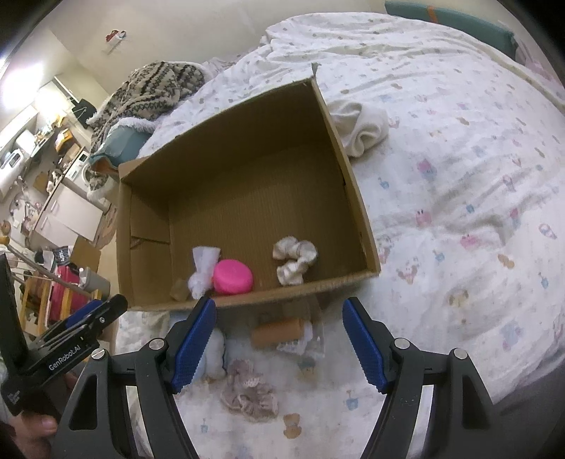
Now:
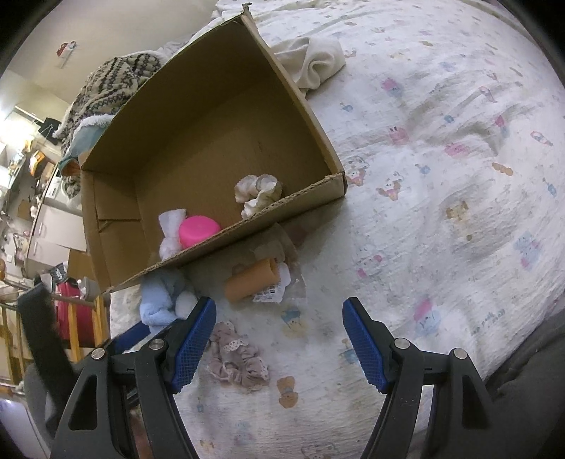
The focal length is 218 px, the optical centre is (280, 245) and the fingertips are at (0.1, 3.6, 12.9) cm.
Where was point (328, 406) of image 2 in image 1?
[327, 441]
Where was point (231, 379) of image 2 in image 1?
[244, 409]
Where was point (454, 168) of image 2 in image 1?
[465, 259]
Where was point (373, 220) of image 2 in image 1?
[389, 299]
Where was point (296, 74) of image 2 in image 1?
[343, 139]
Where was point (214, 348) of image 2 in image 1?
[230, 380]
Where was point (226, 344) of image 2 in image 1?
[246, 380]
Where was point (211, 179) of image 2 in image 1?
[251, 227]
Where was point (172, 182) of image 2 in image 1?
[210, 218]
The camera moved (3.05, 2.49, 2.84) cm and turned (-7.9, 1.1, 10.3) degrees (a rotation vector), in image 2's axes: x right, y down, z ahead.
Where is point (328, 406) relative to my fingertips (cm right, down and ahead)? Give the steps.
Same point in image 1: (327, 441)
Lens distortion: too large to triangulate
Depth ≈ 12.1 cm
Right of the camera ≈ 3.4 cm
Down from the camera ≈ 11.5 cm
From the fingertips = (right, down, depth) − fingertips = (3.4, 11.5, 12.1) − (0.1, 3.6, 12.9) = (3.3, 7.9, -0.8) cm
Between the fingers? no
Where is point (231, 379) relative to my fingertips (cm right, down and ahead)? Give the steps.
Same point in image 1: (244, 409)
Lens distortion: too large to triangulate
Depth ≈ 16.2 cm
Right of the camera ≈ -4.3 cm
Down from the camera ≈ 11.8 cm
From the fingertips = (right, down, depth) − fingertips = (-4.3, 11.8, 16.2) − (0.1, 3.6, 12.9) = (-4.4, 8.2, 3.3) cm
Between the fingers? no
